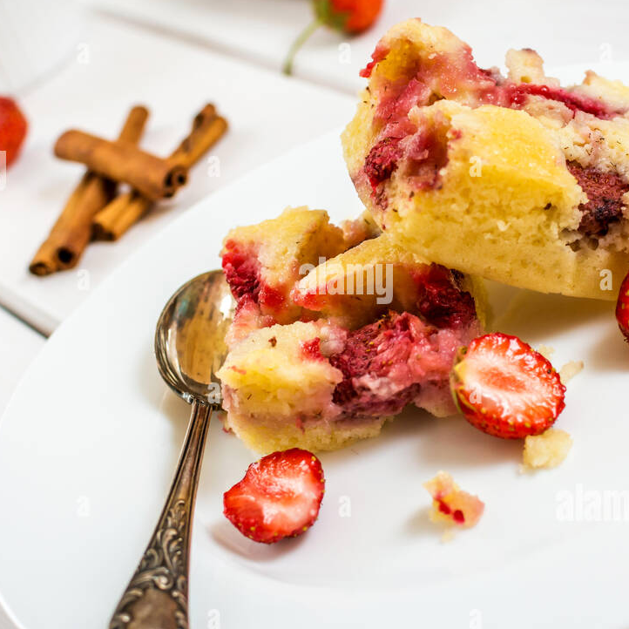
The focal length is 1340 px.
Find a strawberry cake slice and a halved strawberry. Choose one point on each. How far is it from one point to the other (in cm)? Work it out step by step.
Strawberry cake slice: pixel (519, 165), depth ≈ 35.1 cm
Halved strawberry: pixel (507, 387), depth ≈ 34.5 cm
Difference in the image plane ≈ 5.8 cm
Depth difference = 35.1 - 34.5 = 0.6 cm
Total distance = √(difference in the image plane² + depth difference²) = √(5.8² + 0.6²) = 5.8 cm
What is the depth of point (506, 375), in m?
0.347
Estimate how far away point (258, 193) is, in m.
0.439
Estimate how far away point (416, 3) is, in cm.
60.3
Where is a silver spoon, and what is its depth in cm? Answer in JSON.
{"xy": [168, 545], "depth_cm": 33.0}
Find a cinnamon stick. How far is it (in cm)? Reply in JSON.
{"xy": [84, 210], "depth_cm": 50.4}
